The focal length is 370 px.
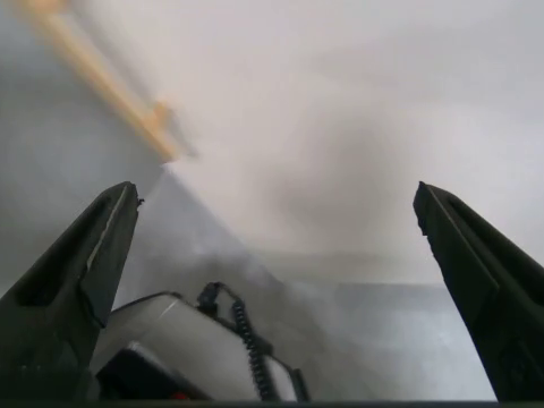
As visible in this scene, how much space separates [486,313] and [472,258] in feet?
0.04

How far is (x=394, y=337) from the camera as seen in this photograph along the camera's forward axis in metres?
0.72

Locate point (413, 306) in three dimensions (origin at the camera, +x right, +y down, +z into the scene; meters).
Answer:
(0.273, 0.199, 0.732)

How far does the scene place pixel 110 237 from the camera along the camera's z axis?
9.9cm

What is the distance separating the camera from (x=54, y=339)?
0.07 metres

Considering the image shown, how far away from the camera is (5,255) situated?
0.71 metres

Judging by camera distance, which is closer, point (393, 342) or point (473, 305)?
point (473, 305)

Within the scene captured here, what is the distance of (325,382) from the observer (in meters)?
0.72

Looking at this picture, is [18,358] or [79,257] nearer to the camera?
[18,358]

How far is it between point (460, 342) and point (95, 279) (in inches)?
28.75

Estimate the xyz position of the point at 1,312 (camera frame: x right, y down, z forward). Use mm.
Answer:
(-53, 21, 69)

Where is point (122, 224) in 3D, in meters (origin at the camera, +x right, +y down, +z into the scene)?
(-0.045, 0.006, 0.109)

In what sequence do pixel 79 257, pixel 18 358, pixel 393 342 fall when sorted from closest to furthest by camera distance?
pixel 18 358
pixel 79 257
pixel 393 342

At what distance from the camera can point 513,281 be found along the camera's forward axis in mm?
85

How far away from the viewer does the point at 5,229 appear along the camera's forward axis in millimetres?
697

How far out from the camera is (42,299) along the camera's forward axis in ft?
0.25

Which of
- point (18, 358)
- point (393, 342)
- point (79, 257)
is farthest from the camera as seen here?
point (393, 342)

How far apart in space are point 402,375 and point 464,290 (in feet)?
2.25

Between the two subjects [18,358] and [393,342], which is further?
[393,342]

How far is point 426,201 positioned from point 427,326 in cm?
68.0

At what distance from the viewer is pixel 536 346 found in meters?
0.07

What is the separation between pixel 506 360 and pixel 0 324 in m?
0.10
